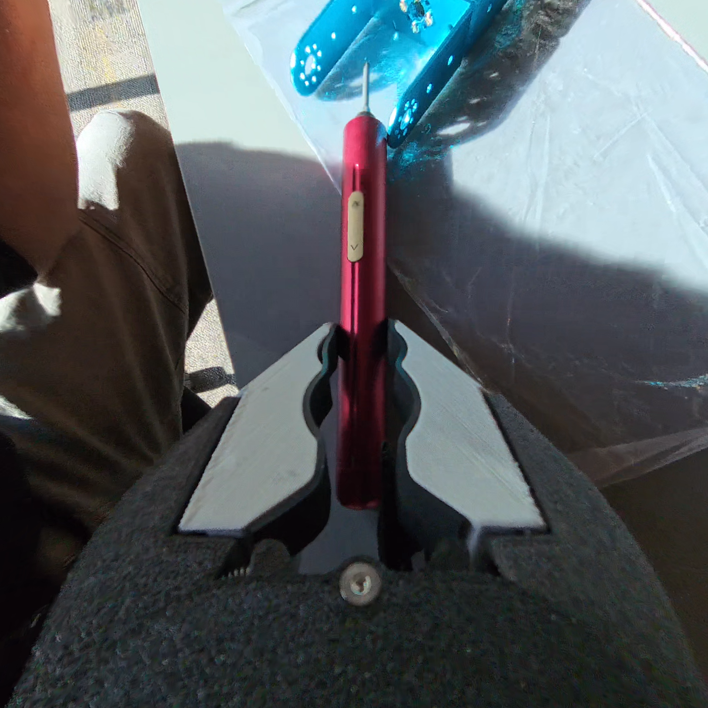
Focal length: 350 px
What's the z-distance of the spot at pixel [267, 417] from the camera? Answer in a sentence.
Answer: It's roughly 8.7 centimetres from the lens.
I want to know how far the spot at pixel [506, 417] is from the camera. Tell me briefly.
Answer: About 8.5 centimetres.
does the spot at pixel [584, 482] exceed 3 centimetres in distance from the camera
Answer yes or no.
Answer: yes
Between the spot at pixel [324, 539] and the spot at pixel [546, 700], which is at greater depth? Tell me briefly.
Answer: The spot at pixel [324, 539].
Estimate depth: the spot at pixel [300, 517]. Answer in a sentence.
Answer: The camera is 7.0 centimetres from the spot at pixel [300, 517].
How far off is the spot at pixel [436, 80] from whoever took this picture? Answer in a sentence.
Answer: Its depth is about 16.1 centimetres.
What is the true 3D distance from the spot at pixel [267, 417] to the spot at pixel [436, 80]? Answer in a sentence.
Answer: They're about 16.9 centimetres apart.
